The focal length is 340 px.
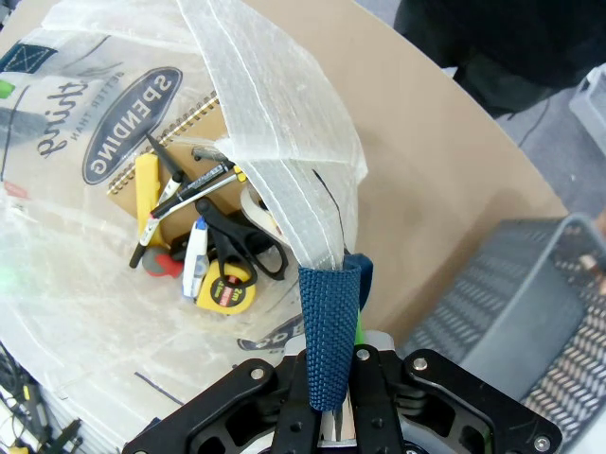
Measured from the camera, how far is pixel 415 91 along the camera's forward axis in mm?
368

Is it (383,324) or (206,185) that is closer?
(206,185)

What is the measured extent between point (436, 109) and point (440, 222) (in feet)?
0.447

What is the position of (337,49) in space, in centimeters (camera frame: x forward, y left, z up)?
(36.7, -4.0, 22.0)

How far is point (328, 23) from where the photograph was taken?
36.2 centimetres

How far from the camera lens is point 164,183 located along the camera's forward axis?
319mm

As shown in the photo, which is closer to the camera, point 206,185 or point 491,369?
point 206,185

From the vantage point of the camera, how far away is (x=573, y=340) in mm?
394

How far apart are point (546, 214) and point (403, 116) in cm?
23.4

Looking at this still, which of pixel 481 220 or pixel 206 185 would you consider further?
pixel 481 220

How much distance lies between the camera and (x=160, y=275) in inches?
14.45

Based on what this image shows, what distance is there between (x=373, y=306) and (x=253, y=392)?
0.331 meters

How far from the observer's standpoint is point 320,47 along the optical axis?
36.7cm

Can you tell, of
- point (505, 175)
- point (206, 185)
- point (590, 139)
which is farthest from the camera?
point (590, 139)

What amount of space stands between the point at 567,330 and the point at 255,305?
466 millimetres

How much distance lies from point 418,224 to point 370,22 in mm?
256

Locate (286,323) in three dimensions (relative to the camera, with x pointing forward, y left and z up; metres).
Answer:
(0.400, 0.020, -0.106)

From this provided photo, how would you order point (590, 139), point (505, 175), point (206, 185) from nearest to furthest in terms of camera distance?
point (206, 185)
point (505, 175)
point (590, 139)

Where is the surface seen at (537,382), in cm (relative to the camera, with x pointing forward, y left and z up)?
(41.2, -36.5, -23.2)

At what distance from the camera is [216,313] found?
0.405 m

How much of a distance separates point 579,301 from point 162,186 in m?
0.582

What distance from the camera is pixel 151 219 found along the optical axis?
0.326 m

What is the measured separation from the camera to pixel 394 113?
37.3cm
